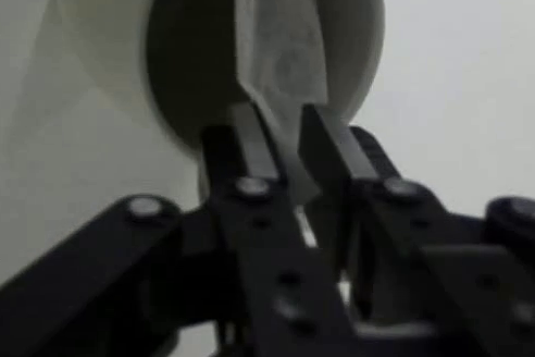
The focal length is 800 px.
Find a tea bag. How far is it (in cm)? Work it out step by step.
Position in the image: (282, 66)
Endpoints: (235, 27), (318, 21)
Apparent size = sqrt((318 - 235)^2 + (27 - 21)^2) = 83 px
Physical size: about 1.9 cm
Distance = focal length * physical size / apparent size = 800 * 1.9 / 83 = 18.3 cm
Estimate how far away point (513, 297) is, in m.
0.097
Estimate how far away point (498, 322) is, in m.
0.093
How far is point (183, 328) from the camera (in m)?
0.126
